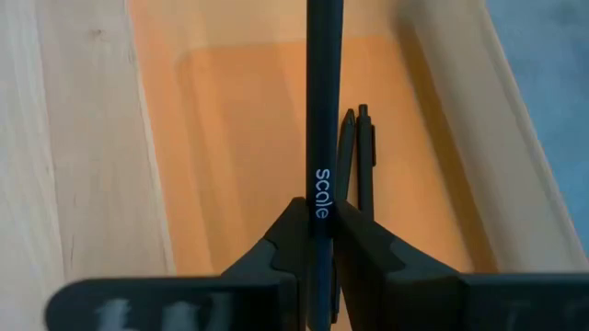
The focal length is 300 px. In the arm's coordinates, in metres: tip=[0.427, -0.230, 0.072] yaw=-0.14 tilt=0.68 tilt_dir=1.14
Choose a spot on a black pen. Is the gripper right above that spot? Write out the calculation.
Black pen: pixel (323, 138)
Spot straight below the gripper: (322, 215)
Gap right in the picture: about -0.007 m
Gap up in the picture: about 0.019 m
Picture right, in the arm's axes = (cos(yaw), sin(yaw)) = (cos(-0.14), sin(-0.14)) = (0.990, -0.140)
Picture up, in the arm's axes = (-sin(yaw), cos(yaw)) = (0.140, 0.990)
Move = gap right * picture right + gap up * picture up = -0.007 * (0.990, -0.140) + 0.019 * (0.140, 0.990) = (-0.004, 0.020) m
New position = tip + move = (0.427, -0.230) + (-0.004, 0.020) = (0.423, -0.210) m
Length of the move = sqrt((-0.004)^2 + 0.020^2) = 0.02040 m
Lined up (within 0.02 m)? 0.02040 >= 0.02, so no
